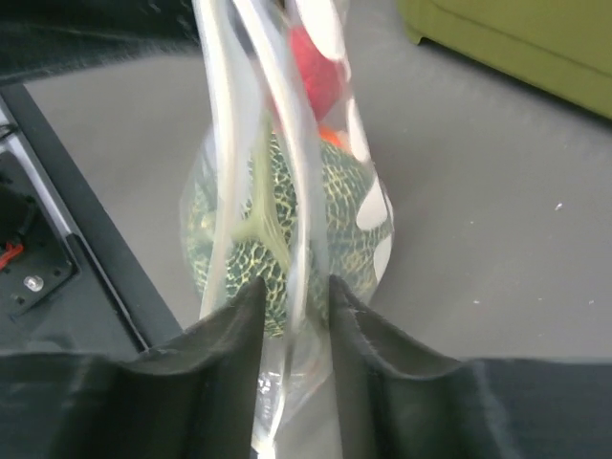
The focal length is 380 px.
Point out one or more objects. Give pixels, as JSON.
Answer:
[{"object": "dark green netted pumpkin", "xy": [339, 207]}, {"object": "red fruit", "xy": [316, 72]}]

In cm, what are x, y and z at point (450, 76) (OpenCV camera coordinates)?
(14.3, -15.5, 36.7)

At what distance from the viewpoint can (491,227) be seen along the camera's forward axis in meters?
0.30

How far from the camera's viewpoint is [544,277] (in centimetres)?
28.3

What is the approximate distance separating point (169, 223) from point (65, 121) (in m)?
0.21

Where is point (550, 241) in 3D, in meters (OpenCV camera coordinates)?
(0.193, 0.007, 0.293)

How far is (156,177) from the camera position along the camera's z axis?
1.258 ft

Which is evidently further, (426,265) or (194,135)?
(194,135)

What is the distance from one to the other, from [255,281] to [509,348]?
0.740 ft

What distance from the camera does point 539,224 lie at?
0.30 meters

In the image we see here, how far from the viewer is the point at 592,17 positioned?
0.813ft

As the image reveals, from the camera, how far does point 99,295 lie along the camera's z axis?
34.0cm

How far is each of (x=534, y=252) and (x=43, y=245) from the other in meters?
0.44

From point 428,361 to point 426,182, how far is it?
0.925ft

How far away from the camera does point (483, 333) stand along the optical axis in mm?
277

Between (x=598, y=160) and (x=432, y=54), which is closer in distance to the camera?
(x=598, y=160)

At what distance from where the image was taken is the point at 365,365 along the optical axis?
0.07 metres

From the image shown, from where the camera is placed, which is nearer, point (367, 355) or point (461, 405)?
point (461, 405)
